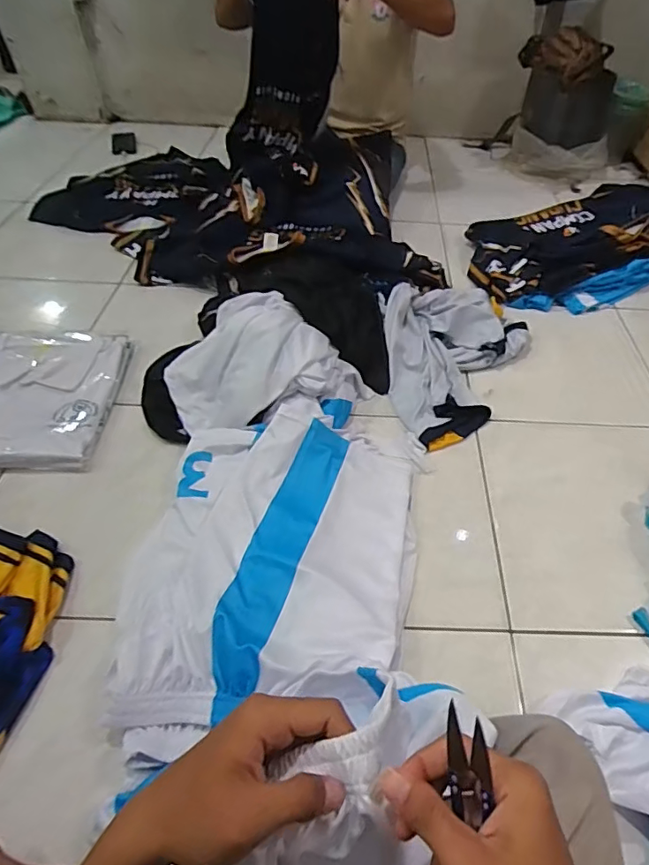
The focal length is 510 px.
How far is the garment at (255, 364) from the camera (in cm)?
95.4
